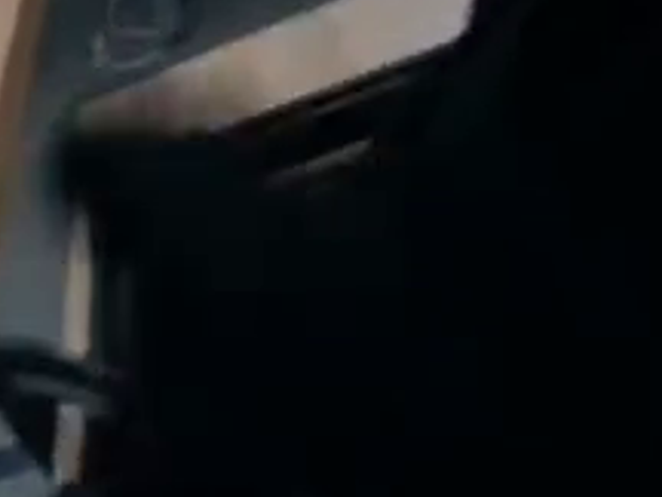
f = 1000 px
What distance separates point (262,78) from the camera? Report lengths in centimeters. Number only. 50.6
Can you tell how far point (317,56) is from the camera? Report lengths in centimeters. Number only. 50.8
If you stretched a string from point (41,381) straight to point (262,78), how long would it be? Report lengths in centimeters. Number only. 21.4
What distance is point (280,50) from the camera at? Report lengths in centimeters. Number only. 52.5
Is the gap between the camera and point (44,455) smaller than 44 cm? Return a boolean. true
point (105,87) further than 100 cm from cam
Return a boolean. true
